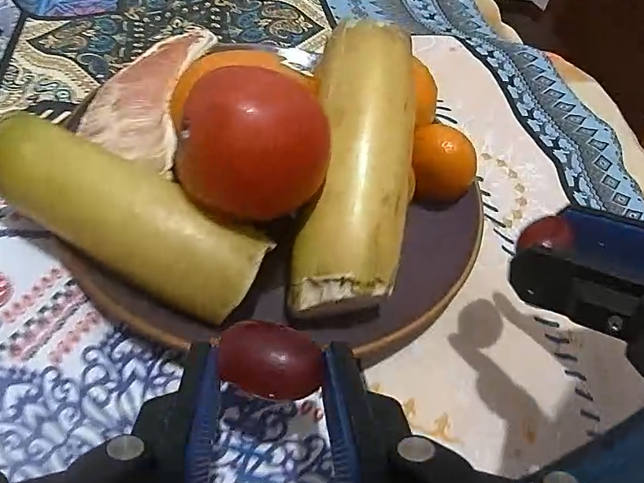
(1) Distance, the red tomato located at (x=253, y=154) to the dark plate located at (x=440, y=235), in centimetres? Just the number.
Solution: 10.2
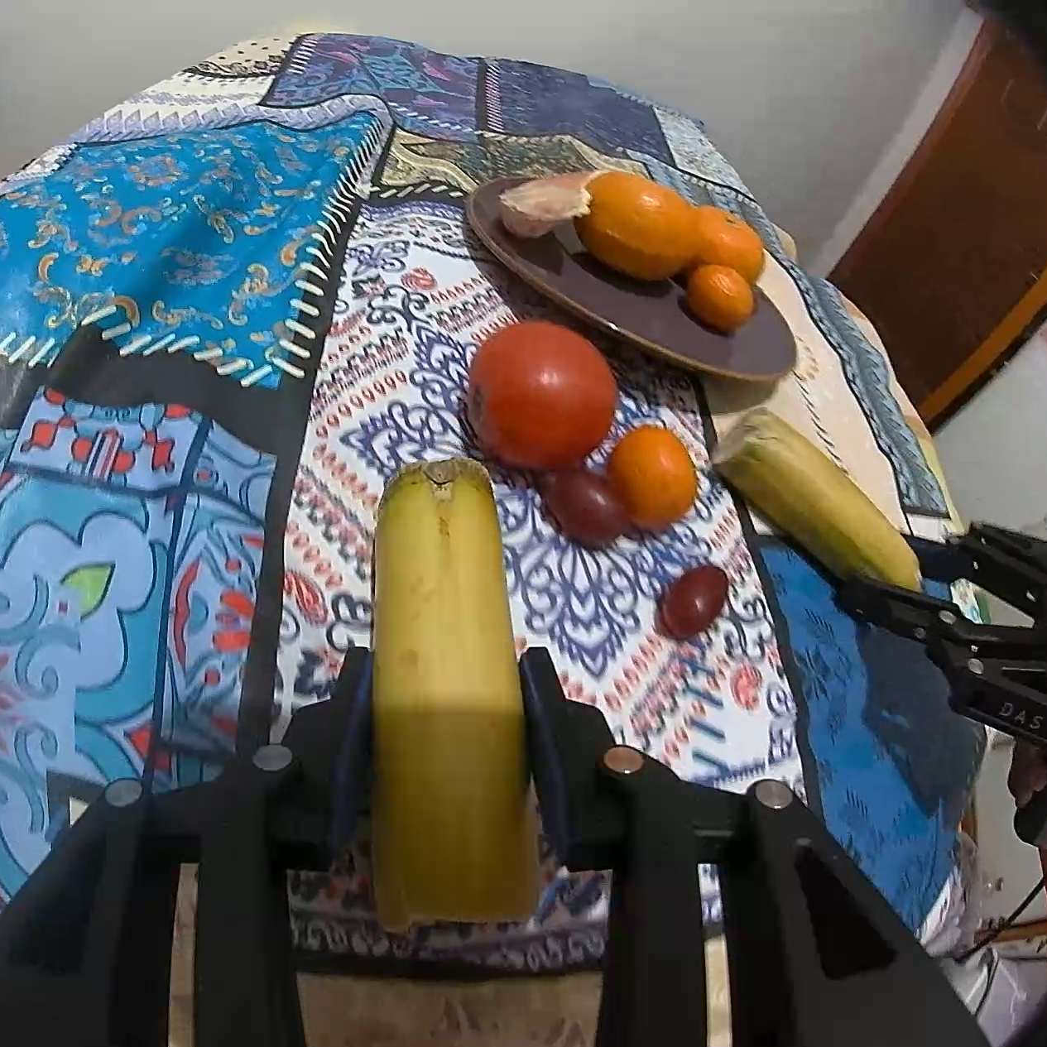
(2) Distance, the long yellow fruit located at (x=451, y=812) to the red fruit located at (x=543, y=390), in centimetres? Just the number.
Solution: 11.2
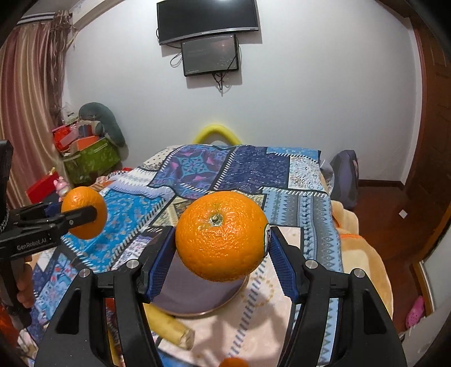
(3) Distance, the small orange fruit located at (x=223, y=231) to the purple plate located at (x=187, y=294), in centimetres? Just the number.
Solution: 20.5
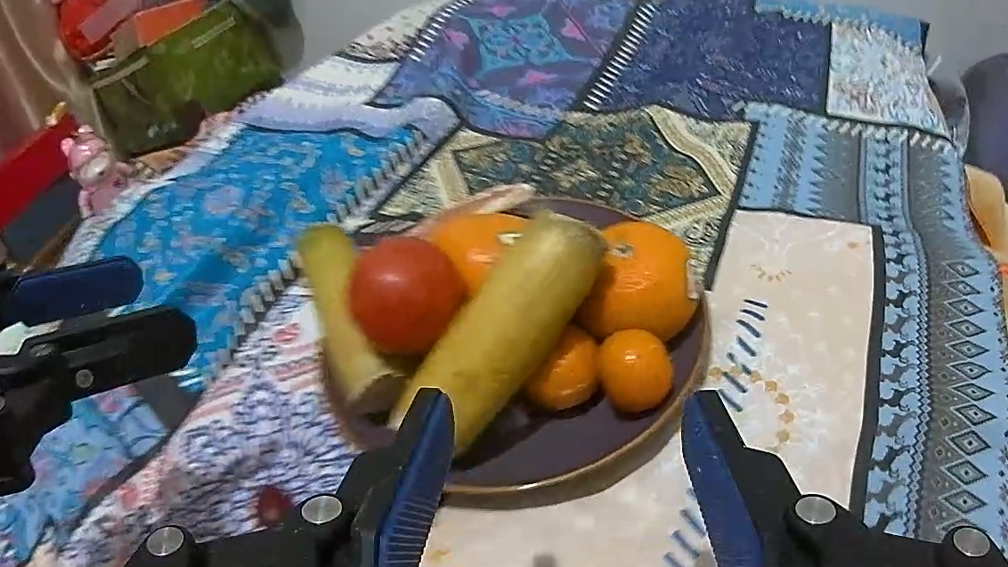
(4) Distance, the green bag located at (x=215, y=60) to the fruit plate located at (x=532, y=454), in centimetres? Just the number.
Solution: 156.1
